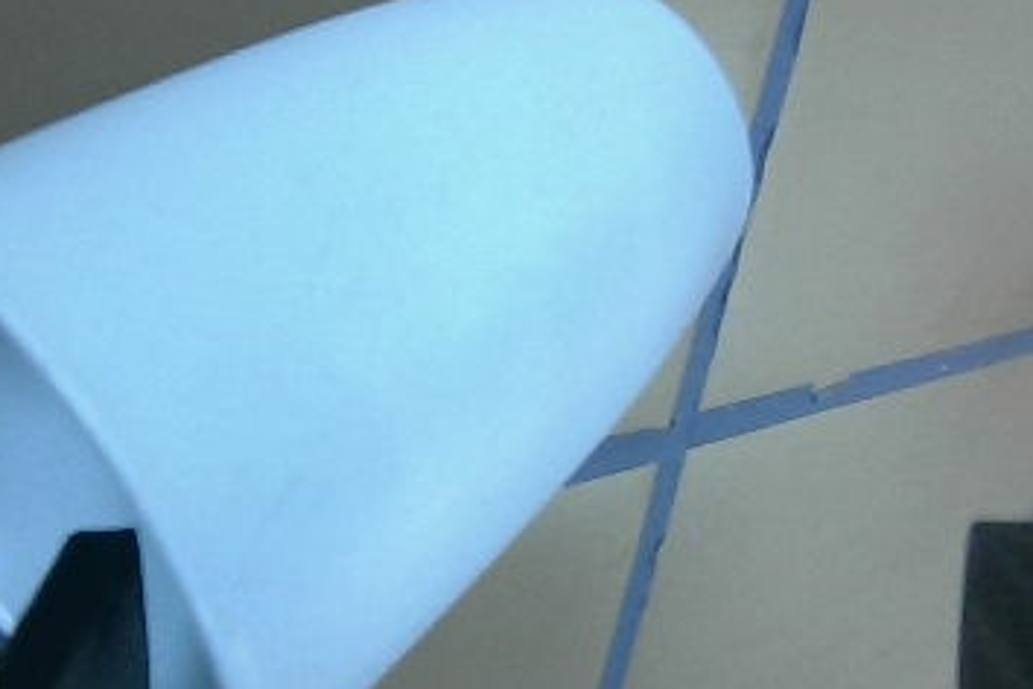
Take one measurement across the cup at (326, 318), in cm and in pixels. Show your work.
Actual size ≈ 7.3 cm
Endpoints: (106, 105), (531, 518)
Apparent size = √((531 - 106)² + (518 - 105)²) = 593 px
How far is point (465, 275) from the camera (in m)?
0.16
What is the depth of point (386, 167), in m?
0.16
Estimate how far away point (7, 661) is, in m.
0.11
